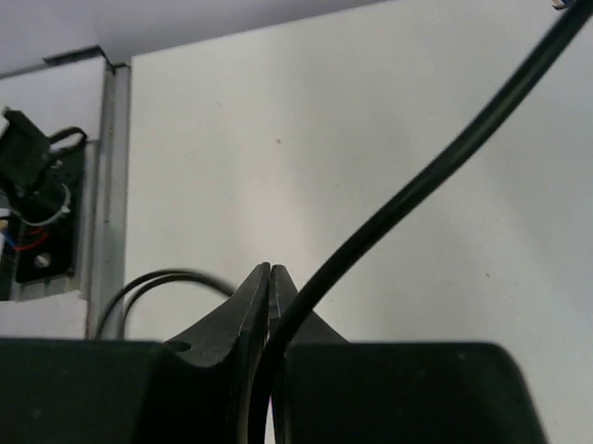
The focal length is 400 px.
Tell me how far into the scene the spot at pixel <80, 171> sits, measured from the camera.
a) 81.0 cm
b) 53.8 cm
b) 53.8 cm
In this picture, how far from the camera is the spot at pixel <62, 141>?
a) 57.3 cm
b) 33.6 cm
a) 57.3 cm
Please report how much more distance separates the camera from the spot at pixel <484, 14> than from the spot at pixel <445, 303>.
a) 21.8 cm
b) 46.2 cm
a) 21.8 cm
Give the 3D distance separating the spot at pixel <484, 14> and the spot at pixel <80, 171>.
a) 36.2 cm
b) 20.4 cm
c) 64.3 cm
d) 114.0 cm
c) 64.3 cm
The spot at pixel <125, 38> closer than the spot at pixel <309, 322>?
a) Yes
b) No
b) No
